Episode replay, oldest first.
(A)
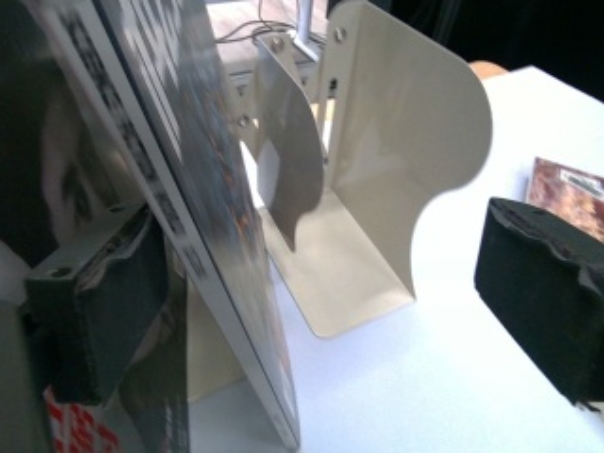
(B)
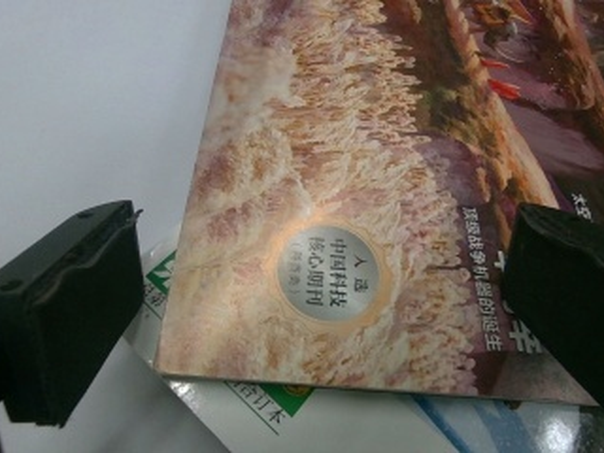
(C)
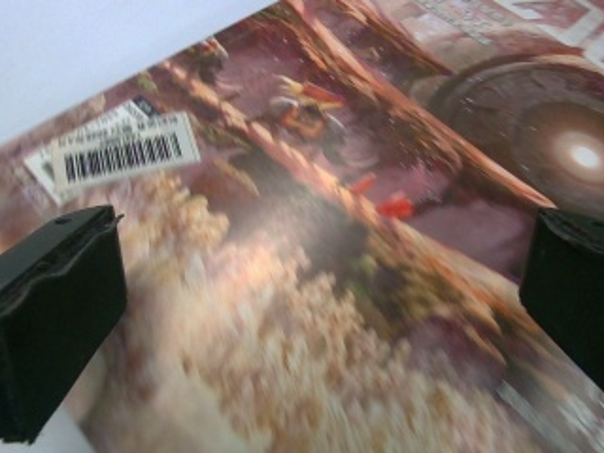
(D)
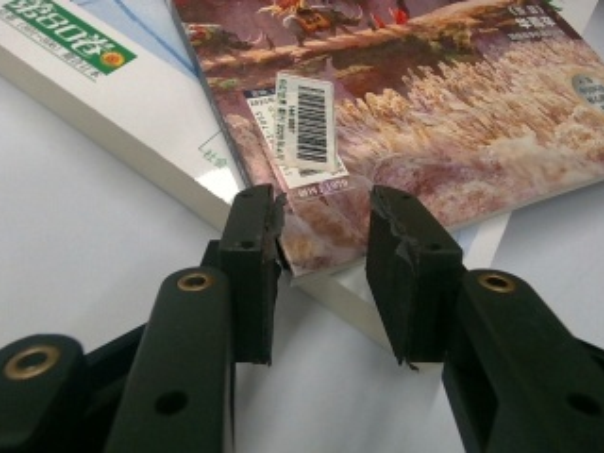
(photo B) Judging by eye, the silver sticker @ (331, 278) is 3.8 inches from the camera.
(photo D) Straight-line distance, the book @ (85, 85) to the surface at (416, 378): 5.4 inches.
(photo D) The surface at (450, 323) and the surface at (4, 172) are 5.3 inches apart.
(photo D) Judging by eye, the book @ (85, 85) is 5.1 inches from the camera.
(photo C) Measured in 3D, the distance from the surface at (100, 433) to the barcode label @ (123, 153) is 2.9 inches.
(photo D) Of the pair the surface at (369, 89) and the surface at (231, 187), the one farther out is the surface at (369, 89).
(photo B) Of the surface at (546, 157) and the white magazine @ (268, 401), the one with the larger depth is the surface at (546, 157).
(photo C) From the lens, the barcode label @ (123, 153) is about 4.7 inches away.
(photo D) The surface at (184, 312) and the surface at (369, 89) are 4.6 inches apart.
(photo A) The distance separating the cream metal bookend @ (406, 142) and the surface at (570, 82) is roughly 54.3 inches.
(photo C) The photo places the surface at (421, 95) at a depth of 5.7 inches.
